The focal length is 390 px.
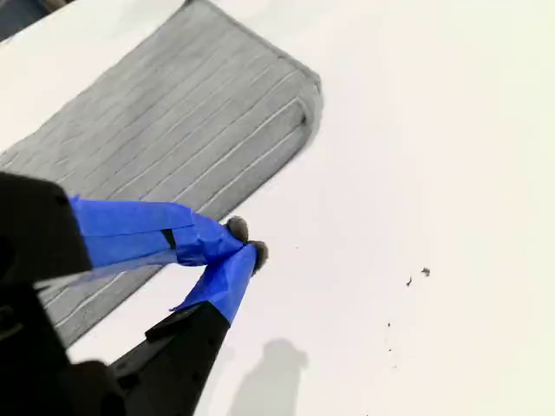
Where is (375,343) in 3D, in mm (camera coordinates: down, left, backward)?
(58, -40, -169)

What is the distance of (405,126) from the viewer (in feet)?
0.705

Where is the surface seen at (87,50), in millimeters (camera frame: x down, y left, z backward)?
(-153, 189, -384)

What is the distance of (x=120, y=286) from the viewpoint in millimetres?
236

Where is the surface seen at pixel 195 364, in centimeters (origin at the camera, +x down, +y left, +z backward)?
(3.5, 1.9, -8.8)

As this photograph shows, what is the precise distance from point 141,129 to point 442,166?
21.3 centimetres

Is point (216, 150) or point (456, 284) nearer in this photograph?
point (456, 284)

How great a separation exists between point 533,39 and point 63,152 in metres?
0.332

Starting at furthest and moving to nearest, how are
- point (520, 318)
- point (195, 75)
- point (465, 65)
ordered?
point (195, 75) → point (465, 65) → point (520, 318)

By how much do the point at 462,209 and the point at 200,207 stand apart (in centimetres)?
14.5

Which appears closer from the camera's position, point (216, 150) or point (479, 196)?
point (479, 196)

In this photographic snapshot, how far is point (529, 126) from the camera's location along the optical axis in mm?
185

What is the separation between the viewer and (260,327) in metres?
0.196

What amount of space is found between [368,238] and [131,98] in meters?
0.232

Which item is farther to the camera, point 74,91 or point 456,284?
point 74,91

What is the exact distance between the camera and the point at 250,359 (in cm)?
19.0

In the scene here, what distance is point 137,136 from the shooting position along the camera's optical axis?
0.958ft

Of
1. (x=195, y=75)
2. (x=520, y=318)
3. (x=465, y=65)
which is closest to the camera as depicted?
(x=520, y=318)

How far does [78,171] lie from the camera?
0.299m

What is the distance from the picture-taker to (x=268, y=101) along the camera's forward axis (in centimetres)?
26.1

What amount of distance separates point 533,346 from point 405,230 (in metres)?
0.068

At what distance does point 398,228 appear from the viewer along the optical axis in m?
0.189

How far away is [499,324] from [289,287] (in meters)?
0.093
